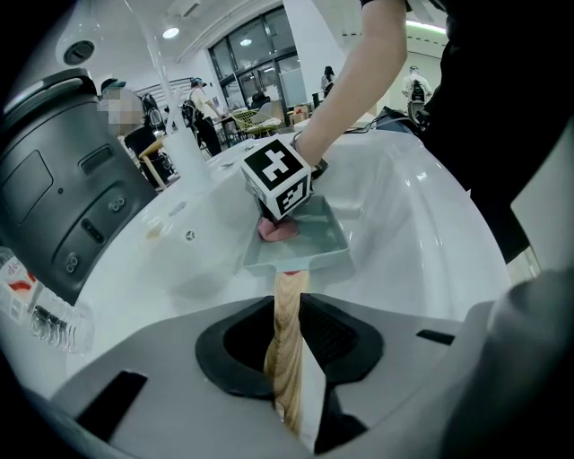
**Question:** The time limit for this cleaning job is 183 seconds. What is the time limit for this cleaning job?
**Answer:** 183 seconds

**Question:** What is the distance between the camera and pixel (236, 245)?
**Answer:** 0.282 m

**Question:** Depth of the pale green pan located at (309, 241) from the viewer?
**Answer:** 0.257 m

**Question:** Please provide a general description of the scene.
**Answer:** A gripper holds a tan handle over a glossy white basin, where a person wearing a patterned black-and-white cube reaches toward a pale green pan with a pink item in it. A large dark container and a clear bottle stand to the left. In the background, several people and some chairs are visible in a bright room with tall windows.

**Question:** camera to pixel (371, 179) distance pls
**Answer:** 0.267 m

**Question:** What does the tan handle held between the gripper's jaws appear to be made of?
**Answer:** The handle appears to be made of wood.

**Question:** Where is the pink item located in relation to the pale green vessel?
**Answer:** The pink item is in the pale green vessel.

